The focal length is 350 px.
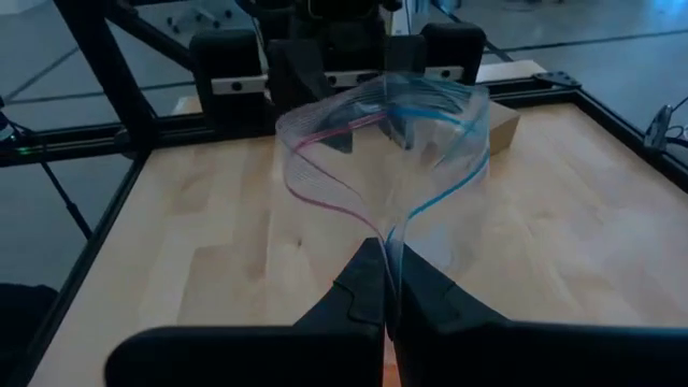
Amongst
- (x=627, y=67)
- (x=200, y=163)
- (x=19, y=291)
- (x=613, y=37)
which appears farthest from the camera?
(x=613, y=37)

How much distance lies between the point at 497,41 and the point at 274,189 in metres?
2.95

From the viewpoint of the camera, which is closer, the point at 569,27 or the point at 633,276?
the point at 633,276

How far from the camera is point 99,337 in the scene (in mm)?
333

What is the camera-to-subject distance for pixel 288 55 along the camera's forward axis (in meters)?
0.20

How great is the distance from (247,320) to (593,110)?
60.2 cm

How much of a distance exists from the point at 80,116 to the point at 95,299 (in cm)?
242.5

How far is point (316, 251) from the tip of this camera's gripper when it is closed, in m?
0.29

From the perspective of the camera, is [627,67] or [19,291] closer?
[19,291]

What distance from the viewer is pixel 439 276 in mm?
76

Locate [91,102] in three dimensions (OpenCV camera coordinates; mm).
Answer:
(-1741, -627, 2352)

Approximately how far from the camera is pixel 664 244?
0.37m

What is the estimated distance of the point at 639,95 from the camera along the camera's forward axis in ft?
6.89

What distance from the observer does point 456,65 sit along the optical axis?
0.24 m

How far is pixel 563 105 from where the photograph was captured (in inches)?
23.58

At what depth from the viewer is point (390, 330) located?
0.287 ft

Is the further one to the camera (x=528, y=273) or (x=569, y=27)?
(x=569, y=27)

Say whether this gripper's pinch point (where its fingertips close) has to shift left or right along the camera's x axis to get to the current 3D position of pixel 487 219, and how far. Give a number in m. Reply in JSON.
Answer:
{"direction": "right", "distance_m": 0.156}

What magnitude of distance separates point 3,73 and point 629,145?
3.97 m

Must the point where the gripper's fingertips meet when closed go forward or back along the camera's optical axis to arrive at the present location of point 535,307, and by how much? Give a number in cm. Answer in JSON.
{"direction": "forward", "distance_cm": 22.0}

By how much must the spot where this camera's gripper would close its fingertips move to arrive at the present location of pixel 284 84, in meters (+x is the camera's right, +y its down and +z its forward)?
(-0.048, -0.084, 0.098)

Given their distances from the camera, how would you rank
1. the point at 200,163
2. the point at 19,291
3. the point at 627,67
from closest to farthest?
the point at 200,163 → the point at 19,291 → the point at 627,67

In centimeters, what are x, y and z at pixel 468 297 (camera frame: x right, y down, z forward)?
(2.3, 2.0, 6.8)

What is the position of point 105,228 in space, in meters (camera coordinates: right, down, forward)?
(-0.310, 0.043, 0.444)

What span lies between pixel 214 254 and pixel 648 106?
254.4cm

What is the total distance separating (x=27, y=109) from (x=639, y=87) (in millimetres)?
3986

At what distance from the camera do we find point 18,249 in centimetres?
138.3
